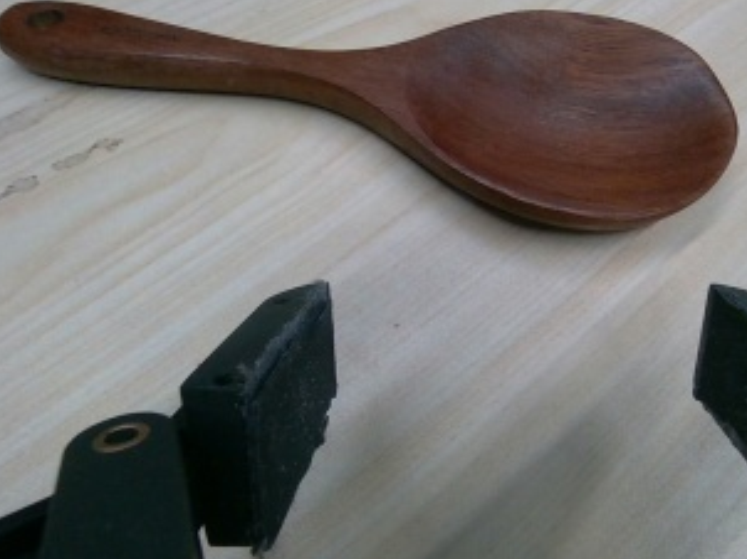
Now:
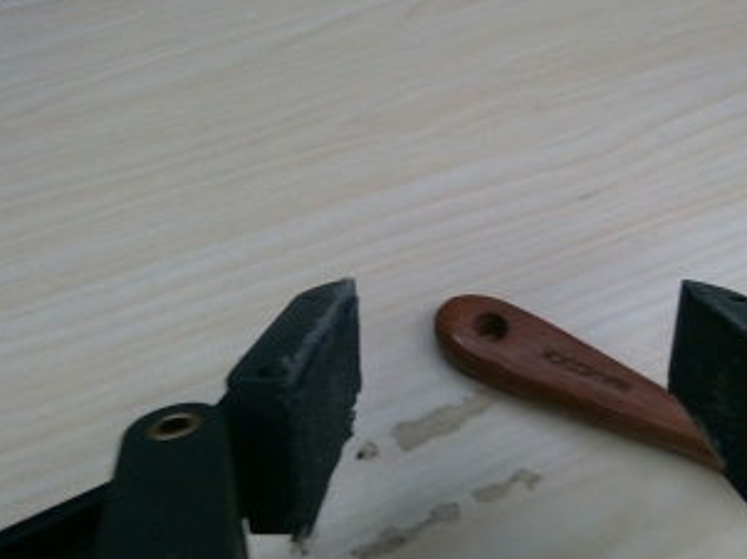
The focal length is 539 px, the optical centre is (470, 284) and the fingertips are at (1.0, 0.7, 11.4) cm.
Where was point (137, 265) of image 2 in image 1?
out of view
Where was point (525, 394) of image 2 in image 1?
[111, 81]
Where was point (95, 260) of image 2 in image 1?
out of view
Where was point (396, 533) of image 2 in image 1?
out of view
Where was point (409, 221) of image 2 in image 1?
out of view
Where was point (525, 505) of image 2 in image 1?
[104, 163]
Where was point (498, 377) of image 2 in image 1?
[82, 71]
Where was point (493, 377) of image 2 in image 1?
[78, 73]
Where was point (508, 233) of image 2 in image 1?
out of view
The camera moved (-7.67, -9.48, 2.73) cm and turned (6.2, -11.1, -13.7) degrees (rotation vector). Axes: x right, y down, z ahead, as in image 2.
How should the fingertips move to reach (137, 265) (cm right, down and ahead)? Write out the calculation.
Same point in image 1: out of view, so can't triangulate
Depth by eye ≈ 18.6 cm
Right of the camera = (x - centre x) × depth / focal length = (137 - 470) × 18.6 / 539 = -11.5 cm
Down from the camera = (y - centre y) × depth / focal length = (265 - 284) × 18.6 / 539 = -0.7 cm
From the fingertips = (right, down, depth) - fingertips = (-11.5, -0.7, 18.6) - (1.0, 0.7, 11.4) = (-12.5, -1.4, 7.2) cm
If I closed now, would that point be between the fingertips? no
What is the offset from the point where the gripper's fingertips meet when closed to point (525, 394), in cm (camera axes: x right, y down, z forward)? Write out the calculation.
Same point in image 1: (111, 81)
Lens distortion: small
Without the rotation = (111, 81) rotated by (-6.2, 11.1, 13.7) degrees = (298, 103)
Parallax in y = 103 - 394 = -291 px
Pixels from centre = 103 - 284 = -181 px
Depth = (focal length × move down - pixels from centre × move ahead) / parallax = (539 × (-9.48) - (-181) × 2.73) / (-291) = (-5109.72 - (-494.13)) / (-291) = -4615.59 / (-291) = 15.9 cm
Right of the camera = (x - centre x) × depth / focal length = (525 - 470) × 15.9 / 539 = 1.6 cm
Down from the camera = (y - centre y) × depth / focal length = (394 - 284) × 15.9 / 539 = 3.2 cm
From the fingertips = (right, down, depth) - fingertips = (1.6, 3.2, 15.9) - (1.0, 0.7, 11.4) = (0.6, 2.5, 4.5) cm
If I closed now, would that point be between the fingertips? no
